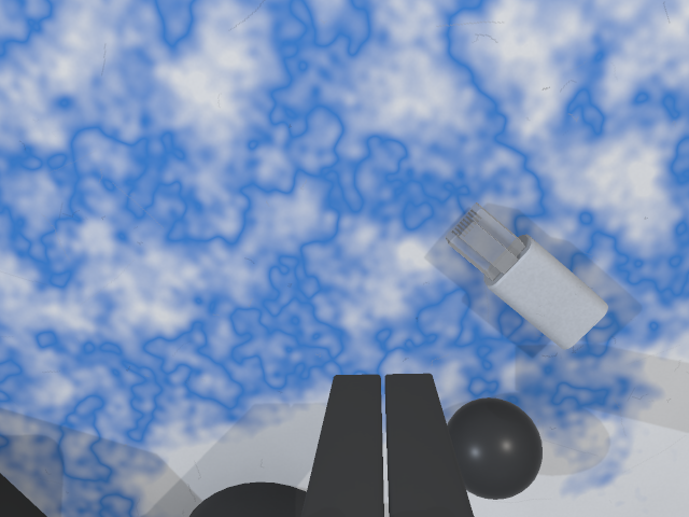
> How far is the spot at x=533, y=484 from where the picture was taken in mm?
182mm
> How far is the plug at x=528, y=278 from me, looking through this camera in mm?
150mm
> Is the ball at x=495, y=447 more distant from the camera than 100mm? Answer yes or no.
yes
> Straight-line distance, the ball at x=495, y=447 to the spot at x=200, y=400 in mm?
81mm
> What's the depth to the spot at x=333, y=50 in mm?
145mm
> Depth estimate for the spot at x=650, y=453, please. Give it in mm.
178mm
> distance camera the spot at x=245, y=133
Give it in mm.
151mm
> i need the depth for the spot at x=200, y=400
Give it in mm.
175mm
